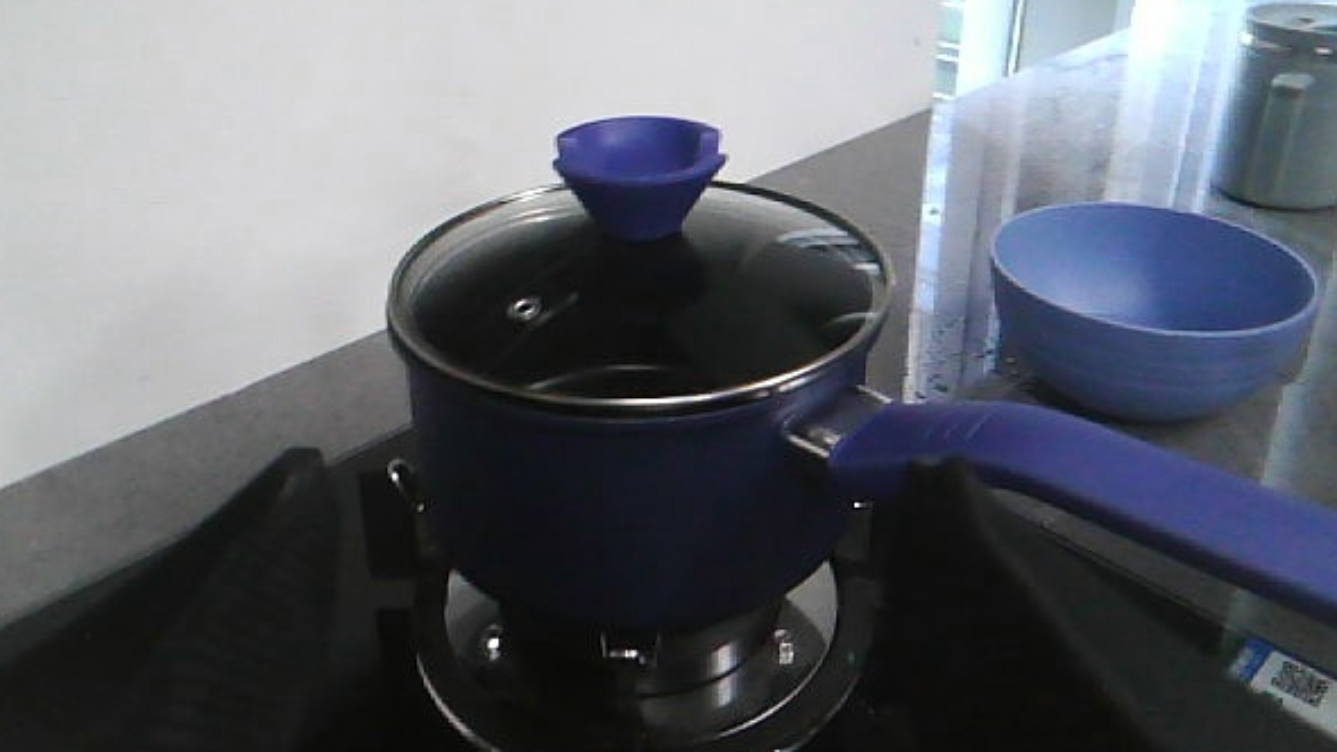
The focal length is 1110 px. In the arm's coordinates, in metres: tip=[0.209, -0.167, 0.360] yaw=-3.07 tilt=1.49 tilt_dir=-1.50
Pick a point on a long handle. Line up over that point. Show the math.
Long handle: at (1279, 544)
Going straight down, the gripper lands: below the image
Error right in the image ≈ 0.130 m
Error up in the image ≈ 0.086 m
Image right, in the arm's axes = (cos(yaw), sin(yaw)) = (cos(-3.07), sin(-3.07)) = (-0.997, -0.072)
Image up, in the arm's axes = (-sin(yaw), cos(yaw)) = (0.072, -0.997)
Move = error right * image right + error up * image up = 0.130 * (-0.997, -0.072) + 0.086 * (0.072, -0.997) = (-0.123, -0.095) m
New position = tip + move = (0.209, -0.167) + (-0.123, -0.095) = (0.086, -0.262) m
Distance to move = sqrt((-0.123)^2 + (-0.095)^2) = 0.155 m
Lined up to begin with (within 0.02 m)? 0.155 >= 0.02, so no
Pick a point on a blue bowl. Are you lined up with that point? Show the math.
Blue bowl: at (1193, 345)
Going straight down, the gripper lands: below the image
Error right in the image ≈ 0.244 m
Error up in the image ≈ 0.325 m
Image right, in the arm's axes = (cos(yaw), sin(yaw)) = (cos(-3.07), sin(-3.07)) = (-0.997, -0.072)
Image up, in the arm's axes = (-sin(yaw), cos(yaw)) = (0.072, -0.997)
Move = error right * image right + error up * image up = 0.244 * (-0.997, -0.072) + 0.325 * (0.072, -0.997) = (-0.220, -0.342) m
New position = tip + move = (0.209, -0.167) + (-0.220, -0.342) = (-0.011, -0.509) m
Distance to move = sqrt((-0.220)^2 + (-0.342)^2) = 0.407 m
Lined up (within 0.02 m)? 0.407 >= 0.02, so no
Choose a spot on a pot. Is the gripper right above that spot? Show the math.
Pot: at (633, 340)
Going straight down, the gripper lands: below the image
Error right in the image ≈ 0.002 m
Error up in the image ≈ 0.189 m
Image right, in the arm's axes = (cos(yaw), sin(yaw)) = (cos(-3.07), sin(-3.07)) = (-0.997, -0.072)
Image up, in the arm's axes = (-sin(yaw), cos(yaw)) = (0.072, -0.997)
Move = error right * image right + error up * image up = 0.002 * (-0.997, -0.072) + 0.189 * (0.072, -0.997) = (0.012, -0.189) m
New position = tip + move = (0.209, -0.167) + (0.012, -0.189) = (0.221, -0.356) m
Distance to move = sqrt(0.012^2 + (-0.189)^2) = 0.189 m
Lined up (within 0.02 m)? 0.189 >= 0.02, so no
